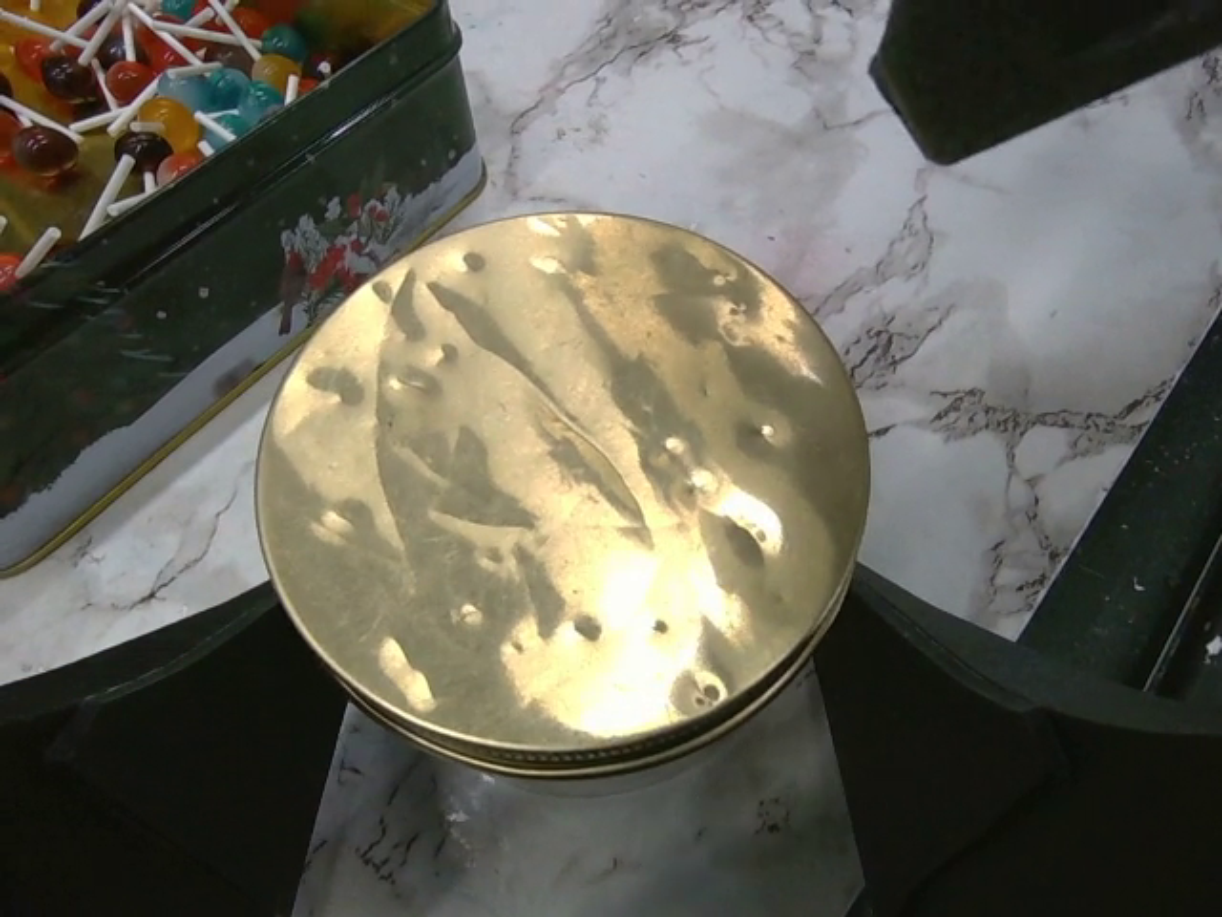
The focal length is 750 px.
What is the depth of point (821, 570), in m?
0.091
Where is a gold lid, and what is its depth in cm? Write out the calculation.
Location: (562, 488)
Endpoints: (352, 689), (782, 290)
Size in the image = sqrt((782 - 352)**2 + (689 - 290)**2) = 587 px
Real size ~ 7.9 cm
Depth = focal length * real size / size in the image = 750 * 7.9 / 587 = 10.1 cm
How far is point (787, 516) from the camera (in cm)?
9.4
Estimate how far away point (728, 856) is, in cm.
13.6
